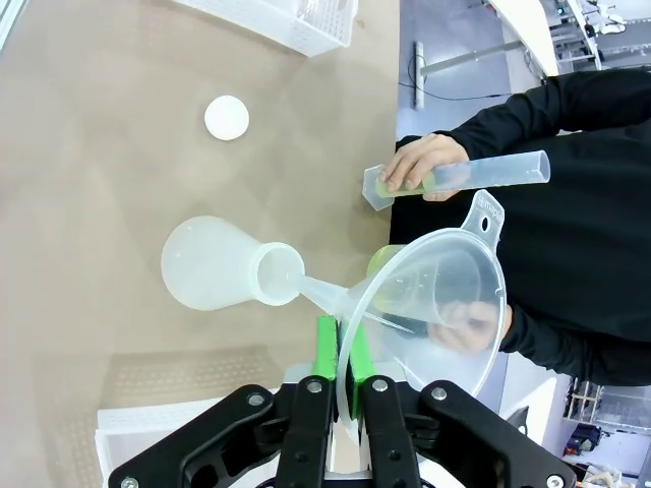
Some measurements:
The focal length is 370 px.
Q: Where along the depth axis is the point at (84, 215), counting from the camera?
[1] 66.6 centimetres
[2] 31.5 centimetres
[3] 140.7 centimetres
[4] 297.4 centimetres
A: 2
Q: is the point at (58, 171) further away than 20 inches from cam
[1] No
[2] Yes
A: 1
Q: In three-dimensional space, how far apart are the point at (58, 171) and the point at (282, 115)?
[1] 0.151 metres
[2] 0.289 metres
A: 2
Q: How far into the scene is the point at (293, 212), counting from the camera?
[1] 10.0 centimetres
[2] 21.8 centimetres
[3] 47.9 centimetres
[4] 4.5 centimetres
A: 3
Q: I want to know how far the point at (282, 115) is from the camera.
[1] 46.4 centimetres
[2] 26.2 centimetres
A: 1
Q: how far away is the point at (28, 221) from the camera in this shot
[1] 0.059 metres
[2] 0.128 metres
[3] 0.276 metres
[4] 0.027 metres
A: 3
